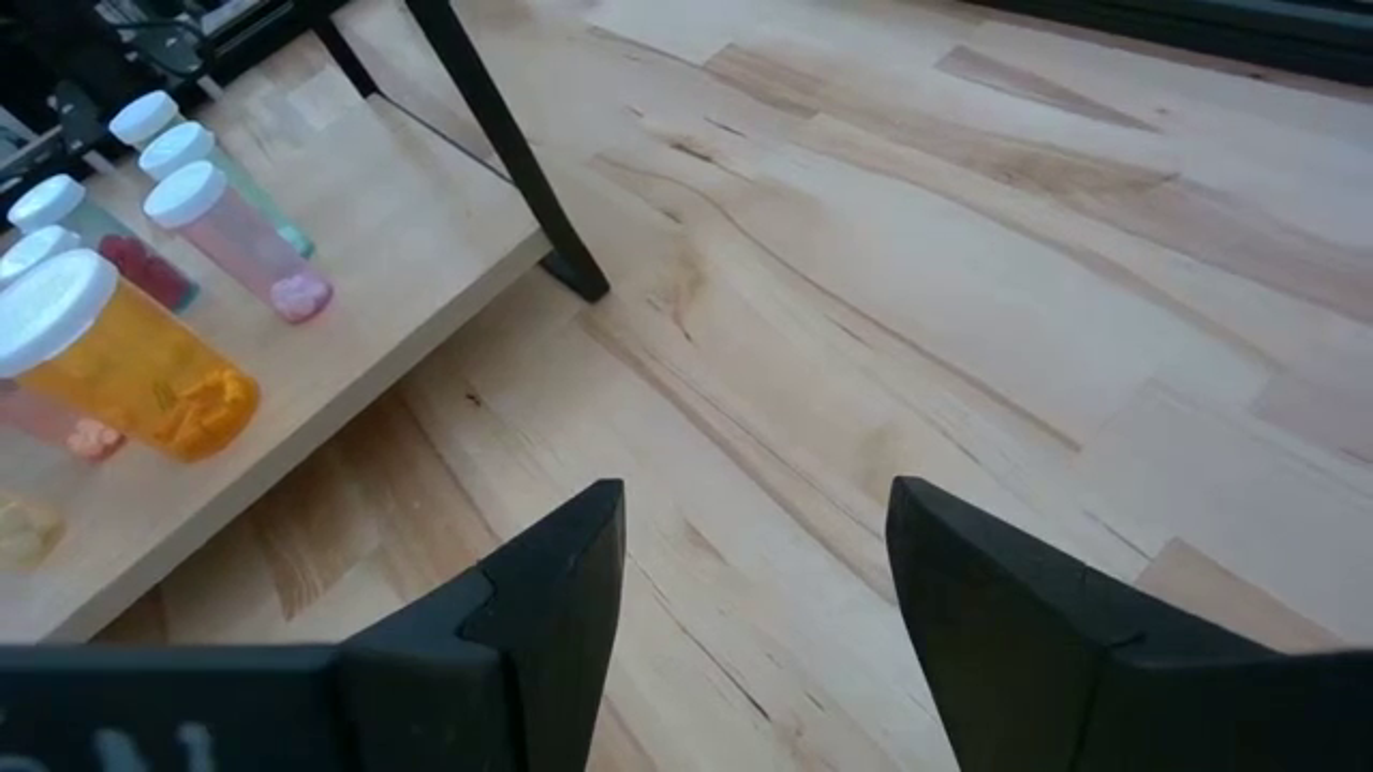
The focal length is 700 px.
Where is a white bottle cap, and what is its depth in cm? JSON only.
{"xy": [183, 196], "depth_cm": 23.5}
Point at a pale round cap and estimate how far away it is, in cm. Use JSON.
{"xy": [183, 146], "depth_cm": 25.8}
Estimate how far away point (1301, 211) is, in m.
0.221
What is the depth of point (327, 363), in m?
0.262
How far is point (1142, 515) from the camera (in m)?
0.186
